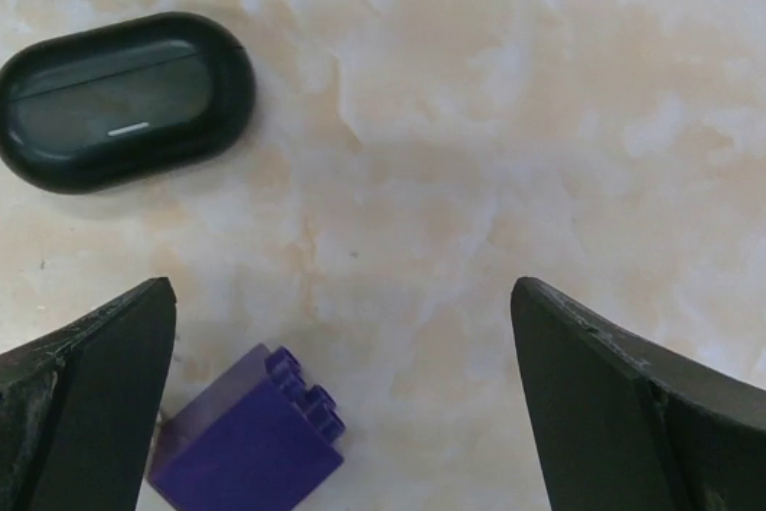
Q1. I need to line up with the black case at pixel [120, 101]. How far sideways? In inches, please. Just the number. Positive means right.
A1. -2.1

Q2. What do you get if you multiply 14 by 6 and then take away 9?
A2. You get 75.

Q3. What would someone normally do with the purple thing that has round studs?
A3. Build things by stacking

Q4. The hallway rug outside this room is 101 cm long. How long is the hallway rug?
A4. 101 cm

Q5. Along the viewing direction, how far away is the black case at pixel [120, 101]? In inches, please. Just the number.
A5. 6.0

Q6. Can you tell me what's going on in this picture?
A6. Two dark gripper fingers reach over a beige marbled surface where a glossy black rounded case and a purple toy brick are lying.

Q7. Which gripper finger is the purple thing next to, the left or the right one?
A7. Left

